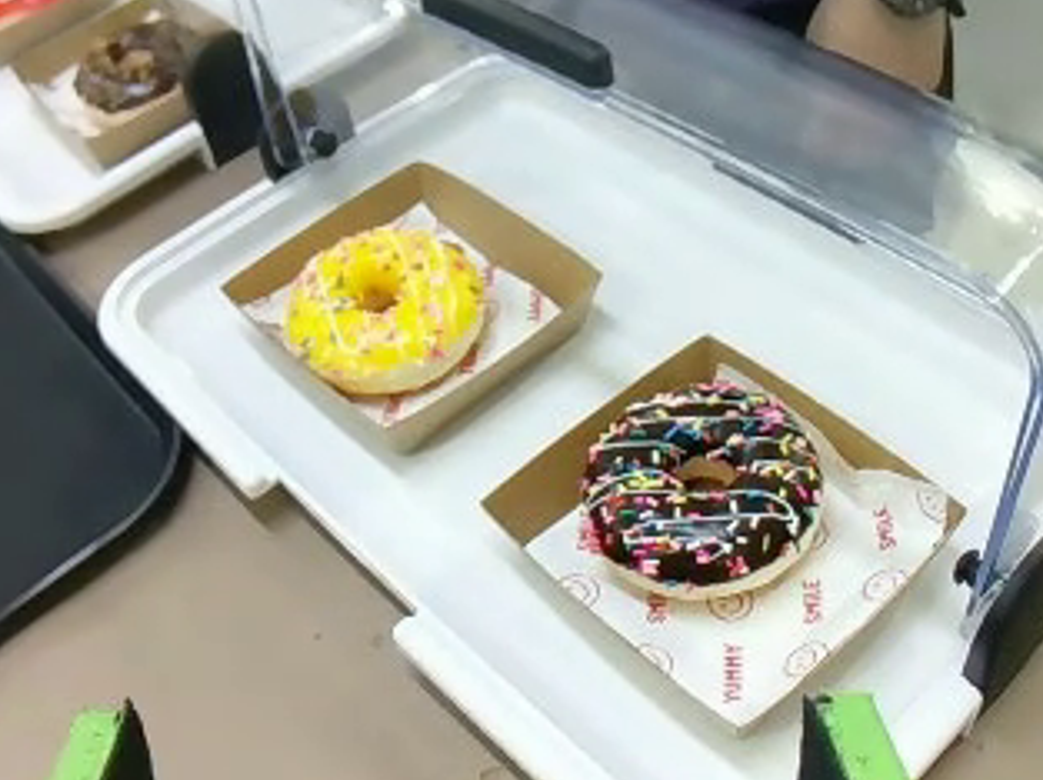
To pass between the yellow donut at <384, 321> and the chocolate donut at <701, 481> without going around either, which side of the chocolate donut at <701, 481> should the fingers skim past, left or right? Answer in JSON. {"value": "left"}
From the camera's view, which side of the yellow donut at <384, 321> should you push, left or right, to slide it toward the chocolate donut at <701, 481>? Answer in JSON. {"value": "left"}
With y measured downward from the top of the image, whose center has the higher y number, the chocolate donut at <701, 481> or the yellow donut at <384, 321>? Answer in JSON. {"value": "the chocolate donut"}
